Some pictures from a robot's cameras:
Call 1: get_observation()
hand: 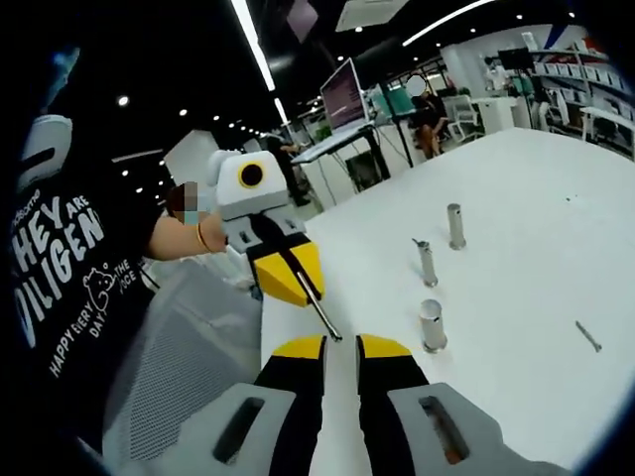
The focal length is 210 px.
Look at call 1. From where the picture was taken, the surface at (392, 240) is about 35.8 cm away.
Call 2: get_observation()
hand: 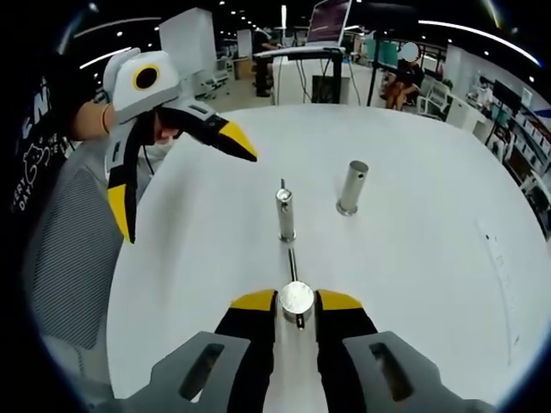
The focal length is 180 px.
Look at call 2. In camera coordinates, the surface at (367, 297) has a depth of 14.8 cm.
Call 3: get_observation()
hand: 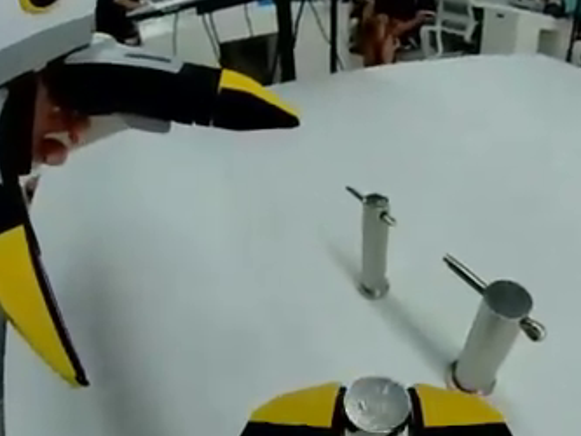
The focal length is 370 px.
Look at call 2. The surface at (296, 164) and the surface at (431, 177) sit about 25.2 cm from each other.
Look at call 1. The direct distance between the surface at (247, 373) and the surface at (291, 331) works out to 10.4 cm.
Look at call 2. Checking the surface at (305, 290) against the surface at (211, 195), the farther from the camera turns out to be the surface at (211, 195).
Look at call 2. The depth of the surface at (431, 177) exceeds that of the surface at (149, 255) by 7.2 cm.
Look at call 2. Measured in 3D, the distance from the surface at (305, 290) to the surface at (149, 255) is 20.4 cm.
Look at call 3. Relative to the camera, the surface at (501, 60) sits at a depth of 70.7 cm.
